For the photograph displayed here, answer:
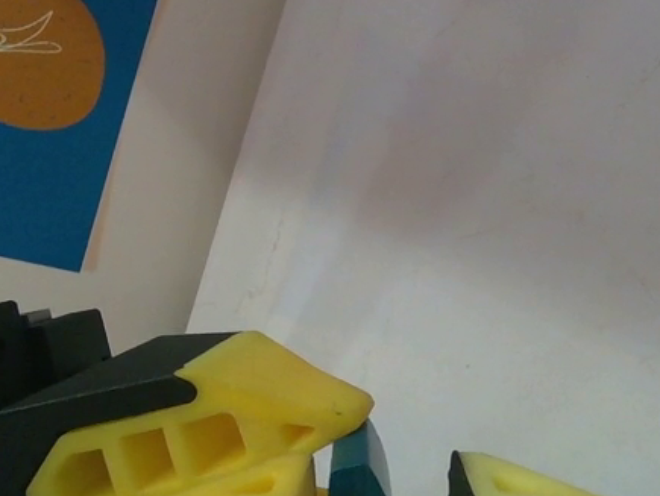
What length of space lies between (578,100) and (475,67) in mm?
92

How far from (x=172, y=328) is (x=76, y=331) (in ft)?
2.101

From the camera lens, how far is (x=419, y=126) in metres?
0.383

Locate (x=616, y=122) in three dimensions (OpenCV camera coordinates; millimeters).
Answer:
(121, -53, 244)

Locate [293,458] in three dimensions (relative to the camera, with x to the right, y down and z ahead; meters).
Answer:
(-0.005, 0.031, 0.086)

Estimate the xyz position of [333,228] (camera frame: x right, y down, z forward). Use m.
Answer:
(0.003, -0.015, 0.456)

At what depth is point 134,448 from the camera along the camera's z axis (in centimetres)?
11.1

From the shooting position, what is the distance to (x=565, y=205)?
0.258 metres

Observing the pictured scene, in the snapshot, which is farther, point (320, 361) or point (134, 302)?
point (134, 302)

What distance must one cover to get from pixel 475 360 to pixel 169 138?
1.822 feet

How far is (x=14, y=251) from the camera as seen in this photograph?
2.293ft

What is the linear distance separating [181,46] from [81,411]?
68.0 cm

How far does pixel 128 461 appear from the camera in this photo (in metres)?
0.110

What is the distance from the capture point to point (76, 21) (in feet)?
2.231

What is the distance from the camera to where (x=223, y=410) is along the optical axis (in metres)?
0.112

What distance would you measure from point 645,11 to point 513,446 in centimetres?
19.5

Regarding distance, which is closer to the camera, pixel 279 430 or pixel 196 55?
pixel 279 430

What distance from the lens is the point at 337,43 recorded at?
0.540 meters

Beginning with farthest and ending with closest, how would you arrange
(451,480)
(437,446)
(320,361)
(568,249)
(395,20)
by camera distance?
(395,20)
(320,361)
(437,446)
(568,249)
(451,480)

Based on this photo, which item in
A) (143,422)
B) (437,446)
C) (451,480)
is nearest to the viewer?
(451,480)

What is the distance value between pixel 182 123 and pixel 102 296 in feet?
0.759

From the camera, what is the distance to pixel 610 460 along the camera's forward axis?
0.681ft
